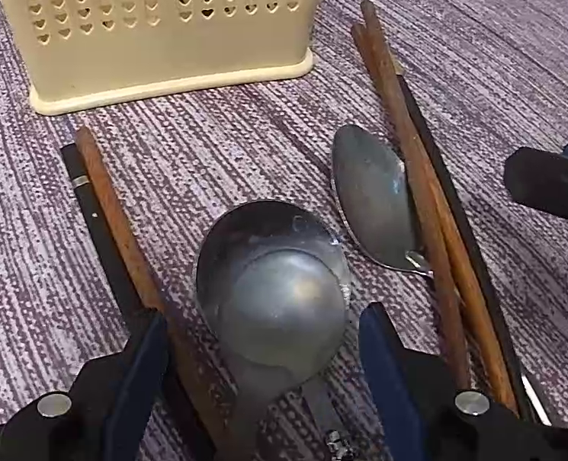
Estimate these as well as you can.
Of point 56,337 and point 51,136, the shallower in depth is point 56,337.
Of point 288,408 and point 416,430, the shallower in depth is point 416,430.
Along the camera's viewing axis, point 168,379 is 127 mm out.
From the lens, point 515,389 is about 124 mm away.
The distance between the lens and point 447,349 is 135 mm.
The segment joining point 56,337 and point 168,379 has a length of 38 mm.
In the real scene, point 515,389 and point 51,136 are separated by 195 mm, point to point.
